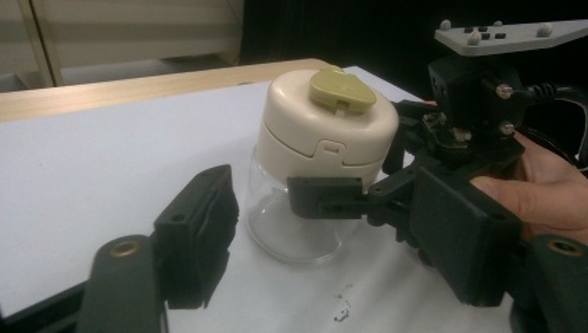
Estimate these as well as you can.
What is the depth separation between the point at column 68, row 32 and the point at column 253, row 24, the farther of the two? 337 millimetres
What distance separates the cream lid located at column 326, row 121 from the camera? 150 millimetres
The cream lid located at column 326, row 121 is how far from the point at column 253, row 24? 1504 millimetres
I'd like to know how much farther the point at column 171, row 53 is than the point at column 419, row 52 from where the camera is. 760 millimetres
How much further from the camera does the point at column 314, row 15 appear to be than the point at column 14, row 103? 727 millimetres
